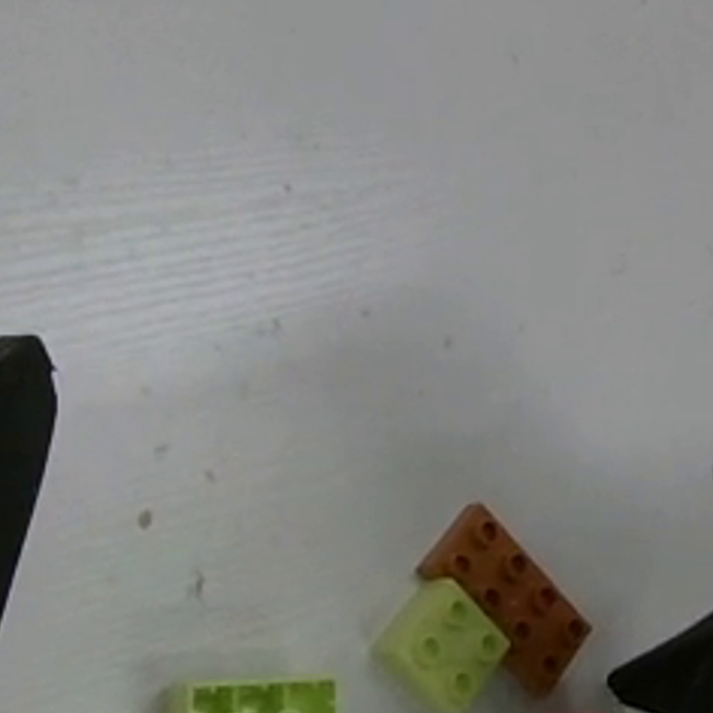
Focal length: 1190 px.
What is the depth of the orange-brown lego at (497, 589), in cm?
42.8
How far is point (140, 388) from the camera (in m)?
0.378
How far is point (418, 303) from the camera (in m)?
0.439
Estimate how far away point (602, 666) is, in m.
0.432
